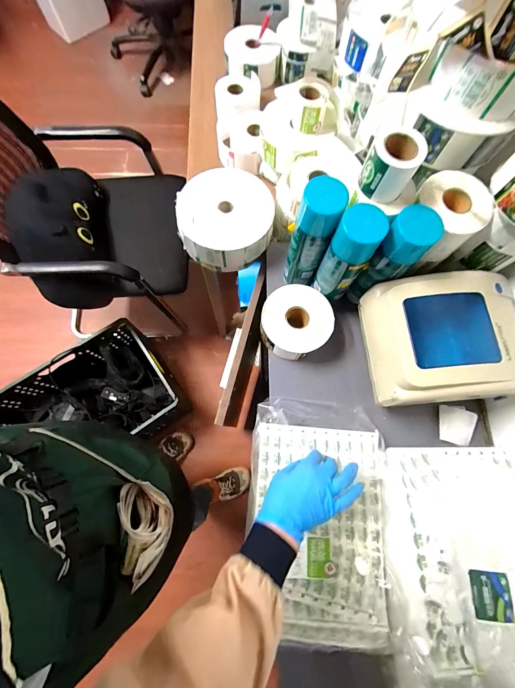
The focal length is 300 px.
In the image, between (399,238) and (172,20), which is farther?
(172,20)

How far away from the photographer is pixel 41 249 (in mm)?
915

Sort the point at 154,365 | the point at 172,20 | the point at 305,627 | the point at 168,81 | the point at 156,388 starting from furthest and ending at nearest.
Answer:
the point at 168,81 → the point at 172,20 → the point at 156,388 → the point at 154,365 → the point at 305,627

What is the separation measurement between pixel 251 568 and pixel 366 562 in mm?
254

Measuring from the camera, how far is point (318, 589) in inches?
18.64

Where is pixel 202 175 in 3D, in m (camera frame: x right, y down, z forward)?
(-0.113, -0.347, 0.617)

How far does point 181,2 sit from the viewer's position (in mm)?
1645

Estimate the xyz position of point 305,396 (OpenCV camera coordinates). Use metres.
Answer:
(0.093, 0.102, 0.577)

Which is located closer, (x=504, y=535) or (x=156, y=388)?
(x=504, y=535)

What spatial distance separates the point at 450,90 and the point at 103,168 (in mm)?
2178

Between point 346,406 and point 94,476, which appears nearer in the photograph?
point 94,476

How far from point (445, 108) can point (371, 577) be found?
2.368 feet

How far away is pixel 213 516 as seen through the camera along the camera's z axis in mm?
1151

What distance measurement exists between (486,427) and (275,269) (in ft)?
1.653

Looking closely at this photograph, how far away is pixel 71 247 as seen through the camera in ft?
3.087

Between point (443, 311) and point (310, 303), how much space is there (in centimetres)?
21.2

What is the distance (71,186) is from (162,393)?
0.837m

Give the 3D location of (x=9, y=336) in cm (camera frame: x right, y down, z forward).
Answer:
(-119.3, -3.4, 144.0)

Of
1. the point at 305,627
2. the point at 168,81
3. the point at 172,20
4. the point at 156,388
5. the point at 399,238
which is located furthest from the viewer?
the point at 168,81

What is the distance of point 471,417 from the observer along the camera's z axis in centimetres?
55.6

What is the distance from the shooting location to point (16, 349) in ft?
4.623

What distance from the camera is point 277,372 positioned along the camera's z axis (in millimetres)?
585

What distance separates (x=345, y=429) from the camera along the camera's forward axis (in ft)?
1.815
